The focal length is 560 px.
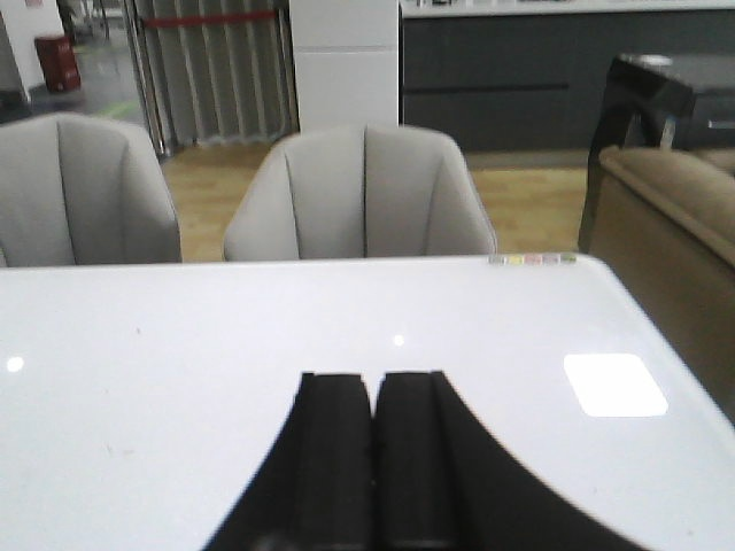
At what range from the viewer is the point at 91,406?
63.2 centimetres

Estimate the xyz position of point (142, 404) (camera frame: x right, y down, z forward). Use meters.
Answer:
(-0.246, 0.159, 0.635)

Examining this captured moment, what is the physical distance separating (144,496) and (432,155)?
715 millimetres

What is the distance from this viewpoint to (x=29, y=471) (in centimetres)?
55.6

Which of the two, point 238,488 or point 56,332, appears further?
point 56,332

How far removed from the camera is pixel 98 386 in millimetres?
663

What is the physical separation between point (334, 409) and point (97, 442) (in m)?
0.575

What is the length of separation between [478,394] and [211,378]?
310mm

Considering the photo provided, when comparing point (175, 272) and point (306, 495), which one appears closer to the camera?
point (306, 495)

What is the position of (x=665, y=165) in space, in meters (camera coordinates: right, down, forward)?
(0.803, -0.257, 1.518)

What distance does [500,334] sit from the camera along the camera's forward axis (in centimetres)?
73.5

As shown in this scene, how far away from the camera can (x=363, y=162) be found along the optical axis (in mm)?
1062

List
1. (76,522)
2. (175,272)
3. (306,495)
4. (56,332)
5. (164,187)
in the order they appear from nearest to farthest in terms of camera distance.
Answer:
(306,495) → (76,522) → (56,332) → (175,272) → (164,187)

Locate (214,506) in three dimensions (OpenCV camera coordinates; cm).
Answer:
(-13.6, 22.2, 51.6)

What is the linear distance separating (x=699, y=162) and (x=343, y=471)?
169.9 cm

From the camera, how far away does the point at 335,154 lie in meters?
1.054

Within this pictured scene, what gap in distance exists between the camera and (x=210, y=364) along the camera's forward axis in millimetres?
693

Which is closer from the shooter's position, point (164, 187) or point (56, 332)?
point (56, 332)

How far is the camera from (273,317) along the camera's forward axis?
0.778 metres

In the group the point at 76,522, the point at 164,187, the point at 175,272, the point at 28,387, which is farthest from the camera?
the point at 164,187

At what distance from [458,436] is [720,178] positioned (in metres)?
1.565

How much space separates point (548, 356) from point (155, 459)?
45.9cm

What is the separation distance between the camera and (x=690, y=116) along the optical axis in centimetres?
171.4
